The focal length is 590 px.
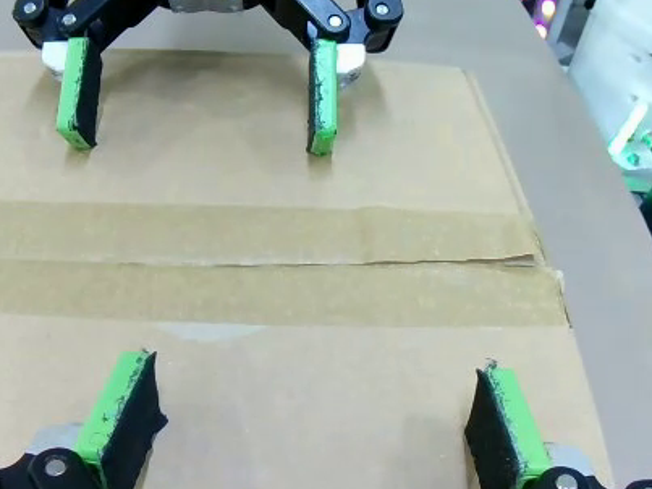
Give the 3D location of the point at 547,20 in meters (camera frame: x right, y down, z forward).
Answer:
(0.826, -0.808, 1.943)

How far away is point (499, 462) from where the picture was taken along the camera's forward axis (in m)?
0.12

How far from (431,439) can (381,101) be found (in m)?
0.15

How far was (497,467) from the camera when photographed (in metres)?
0.12

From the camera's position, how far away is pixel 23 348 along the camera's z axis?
157 millimetres

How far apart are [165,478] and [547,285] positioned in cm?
13.7

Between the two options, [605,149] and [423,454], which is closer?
[423,454]

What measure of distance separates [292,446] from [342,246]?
0.232ft

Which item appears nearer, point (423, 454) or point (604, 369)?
point (423, 454)

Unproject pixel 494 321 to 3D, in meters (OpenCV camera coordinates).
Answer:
(0.054, 0.024, 0.182)

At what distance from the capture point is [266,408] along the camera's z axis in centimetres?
15.6

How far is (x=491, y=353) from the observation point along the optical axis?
17.4 centimetres

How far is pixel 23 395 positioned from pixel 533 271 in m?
0.17

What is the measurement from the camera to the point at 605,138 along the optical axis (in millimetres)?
604

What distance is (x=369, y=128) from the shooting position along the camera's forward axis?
0.772 ft

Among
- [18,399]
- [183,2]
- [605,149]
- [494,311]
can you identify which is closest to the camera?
[18,399]

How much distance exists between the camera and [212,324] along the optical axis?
0.17 meters

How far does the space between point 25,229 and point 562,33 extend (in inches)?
89.64

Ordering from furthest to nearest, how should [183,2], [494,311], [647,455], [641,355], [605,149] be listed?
[605,149]
[641,355]
[647,455]
[183,2]
[494,311]

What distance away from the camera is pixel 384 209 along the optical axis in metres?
0.21

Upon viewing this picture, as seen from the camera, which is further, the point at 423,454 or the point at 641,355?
the point at 641,355

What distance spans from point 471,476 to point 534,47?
46.1cm

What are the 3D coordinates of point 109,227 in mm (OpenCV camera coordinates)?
(-73, -6, 190)
